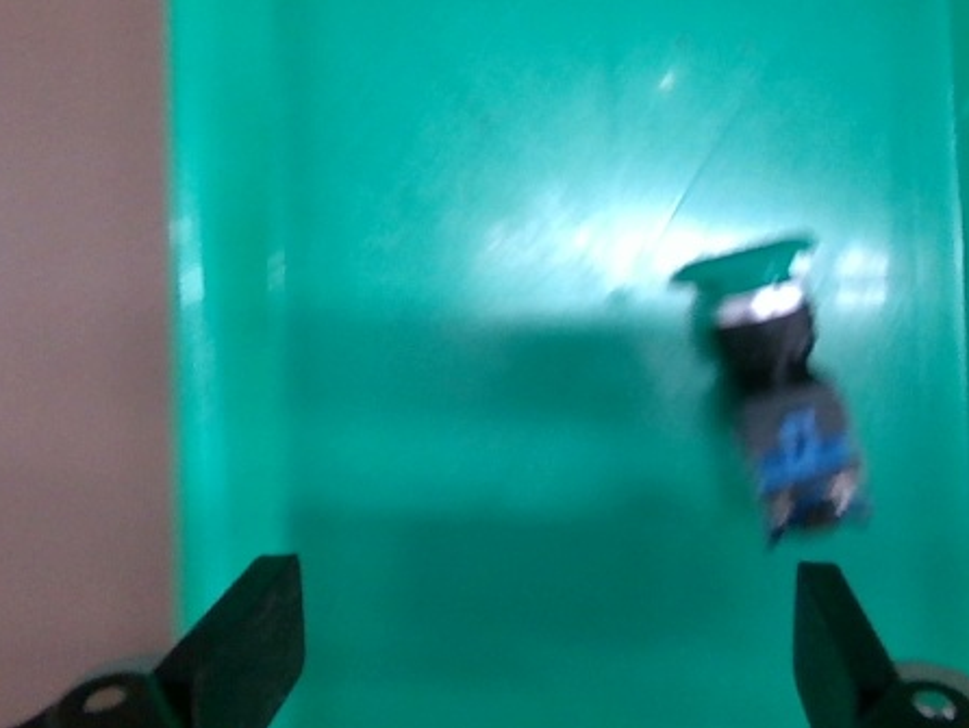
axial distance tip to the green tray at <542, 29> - 11.1 cm
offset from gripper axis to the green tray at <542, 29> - left 1.0 cm / up 12.4 cm
